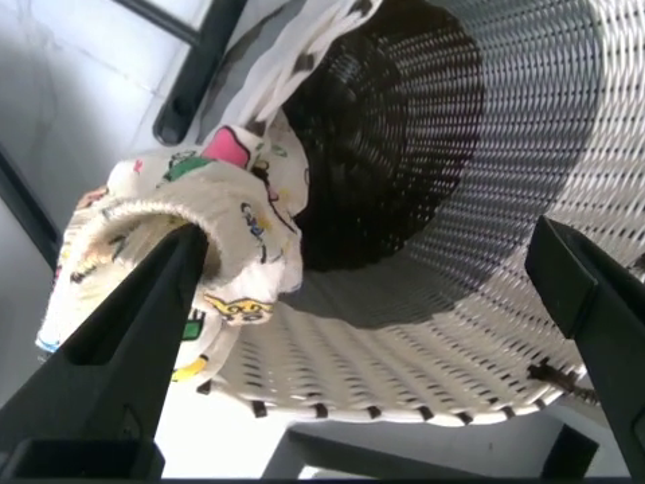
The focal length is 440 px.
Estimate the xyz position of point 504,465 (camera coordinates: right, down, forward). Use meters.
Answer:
(0.446, 0.548, 1.048)

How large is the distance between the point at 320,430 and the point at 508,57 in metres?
0.67

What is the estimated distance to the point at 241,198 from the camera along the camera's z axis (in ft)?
0.56

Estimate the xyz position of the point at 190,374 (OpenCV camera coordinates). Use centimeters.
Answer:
(-6.0, 6.0, 19.9)

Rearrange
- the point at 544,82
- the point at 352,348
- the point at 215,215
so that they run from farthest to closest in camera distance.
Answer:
1. the point at 544,82
2. the point at 352,348
3. the point at 215,215

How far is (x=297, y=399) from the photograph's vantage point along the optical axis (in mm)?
235

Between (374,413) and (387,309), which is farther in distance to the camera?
(387,309)

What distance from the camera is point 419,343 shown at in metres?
0.36

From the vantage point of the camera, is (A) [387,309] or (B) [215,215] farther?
(A) [387,309]

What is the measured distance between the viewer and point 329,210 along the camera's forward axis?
2.172 ft

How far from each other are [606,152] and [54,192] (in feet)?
2.09

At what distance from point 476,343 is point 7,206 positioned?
14.82 inches

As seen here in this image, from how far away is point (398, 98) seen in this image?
26.86 inches

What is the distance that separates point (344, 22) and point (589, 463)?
1224 millimetres

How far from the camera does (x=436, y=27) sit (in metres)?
0.55

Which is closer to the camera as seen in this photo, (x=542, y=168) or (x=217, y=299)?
(x=217, y=299)

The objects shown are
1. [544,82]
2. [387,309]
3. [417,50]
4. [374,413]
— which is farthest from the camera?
[417,50]

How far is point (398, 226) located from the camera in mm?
613

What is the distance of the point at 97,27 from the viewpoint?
20.57 inches

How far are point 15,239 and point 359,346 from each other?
270 millimetres

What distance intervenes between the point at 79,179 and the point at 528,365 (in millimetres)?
544

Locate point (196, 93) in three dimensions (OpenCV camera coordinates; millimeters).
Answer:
(-162, -192, 568)

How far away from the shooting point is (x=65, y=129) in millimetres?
536
